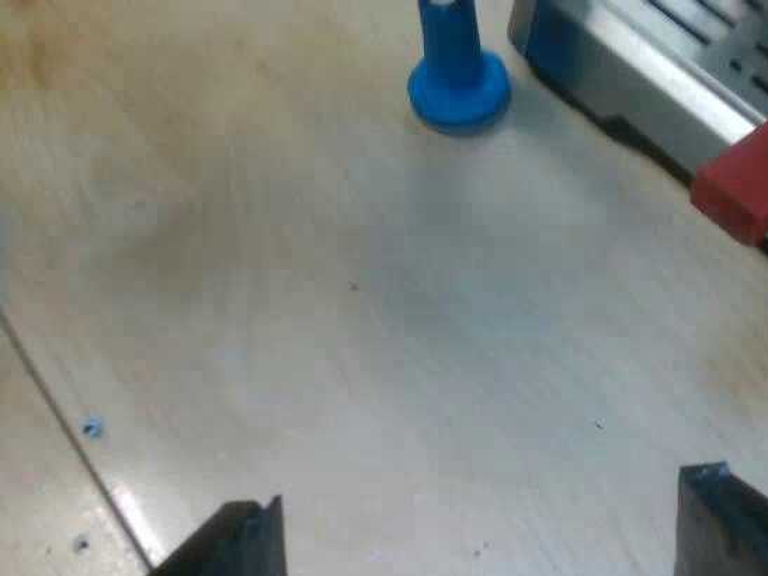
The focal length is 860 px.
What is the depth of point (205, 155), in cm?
44.1
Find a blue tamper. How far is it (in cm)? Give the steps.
Position in the image: (458, 72)
Edges: (414, 68), (504, 68)
Span in pixels = 504 - 414 = 90 px
Real span ≈ 4.5 cm
Depth = focal length * real span / span in pixels = 860 * 4.5 / 90 = 43.0 cm
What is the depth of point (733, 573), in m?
0.10
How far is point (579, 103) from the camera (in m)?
0.43
